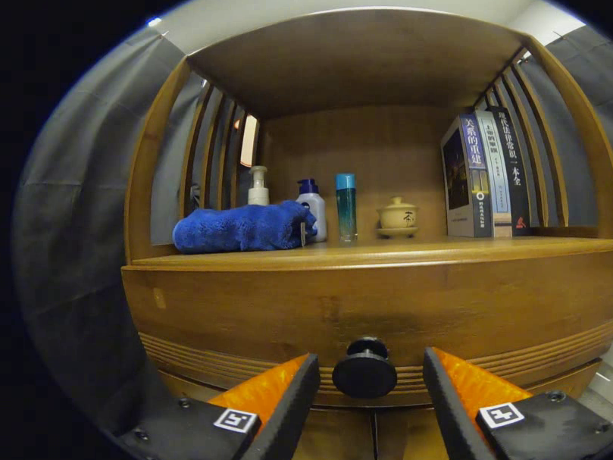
From where the picture was taken, the spot at pixel 482,113 is about 307 mm away.
The additional distance from the camera to the spot at pixel 486,136, beyond the spot at pixel 533,364, is 190 mm.
The camera sees the spot at pixel 383,135 at a depth of 534 mm.
